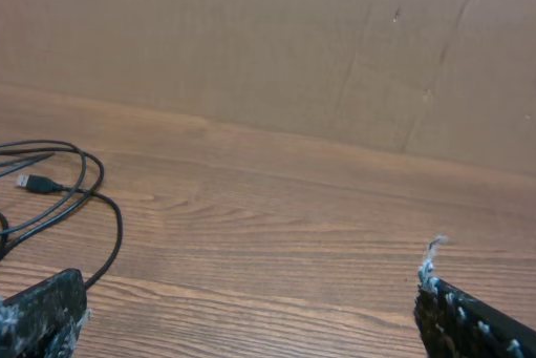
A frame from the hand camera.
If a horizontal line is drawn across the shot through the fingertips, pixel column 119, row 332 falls below it.
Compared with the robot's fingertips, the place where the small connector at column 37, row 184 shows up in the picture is higher.
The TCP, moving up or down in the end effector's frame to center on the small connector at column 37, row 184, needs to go 101 mm down.
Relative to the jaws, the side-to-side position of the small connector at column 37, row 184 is 234 mm to the left.
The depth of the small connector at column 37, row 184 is 362 mm.
